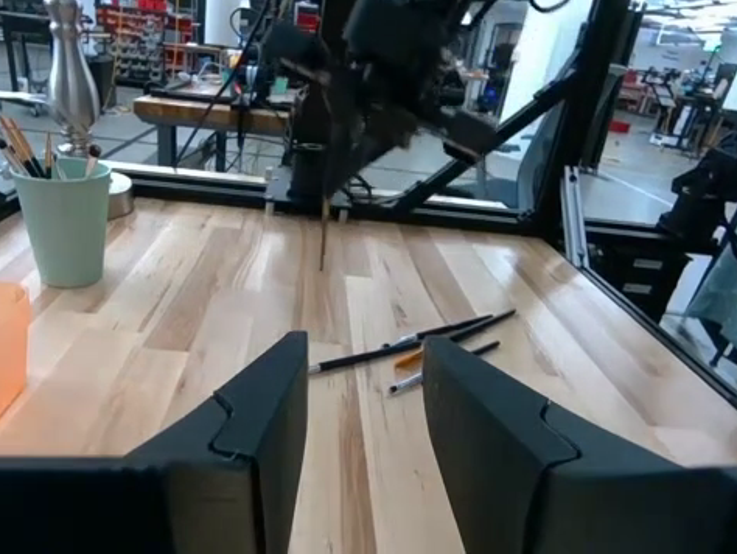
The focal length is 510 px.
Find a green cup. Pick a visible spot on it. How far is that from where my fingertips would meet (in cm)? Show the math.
Where the fingertips would meet: pixel (372, 368), depth ~ 11.0 cm
Green cup: pixel (64, 203), depth ~ 43.4 cm
Forward = object depth - fingertip depth = 43.4 - 11.0 = 32.4 cm
Right of the fingertips ~ -23.6 cm
Down from the fingertips ~ -8.6 cm
Total distance = sqrt(forward**2 + right**2 + down**2) = sqrt(32.4**2 + (-23.6)**2 + (-8.6)**2) = 41.0 cm
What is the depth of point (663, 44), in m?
4.01
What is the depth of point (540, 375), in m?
0.43
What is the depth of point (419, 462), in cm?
32.5
